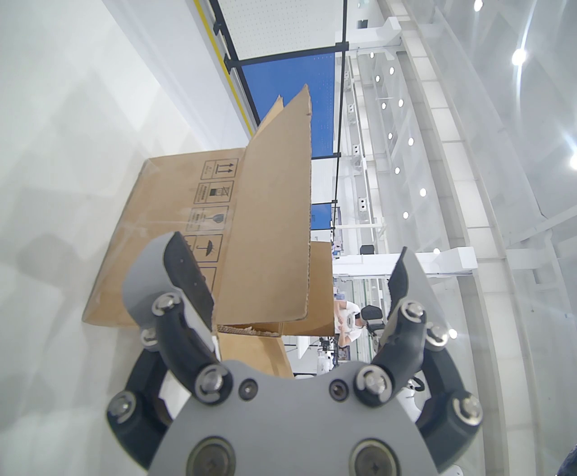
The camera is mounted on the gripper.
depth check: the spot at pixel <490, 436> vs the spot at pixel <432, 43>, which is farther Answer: the spot at pixel <432, 43>
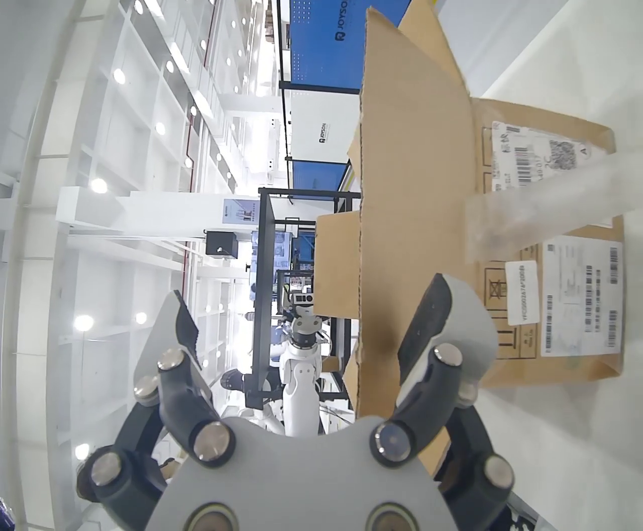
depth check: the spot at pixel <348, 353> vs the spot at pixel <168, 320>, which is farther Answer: the spot at pixel <348, 353>
